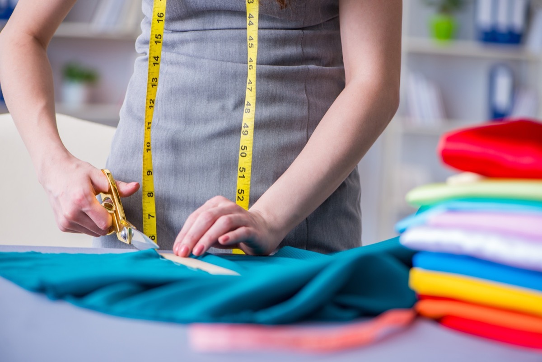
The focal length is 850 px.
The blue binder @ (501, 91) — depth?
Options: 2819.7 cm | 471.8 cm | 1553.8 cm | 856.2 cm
471.8 cm
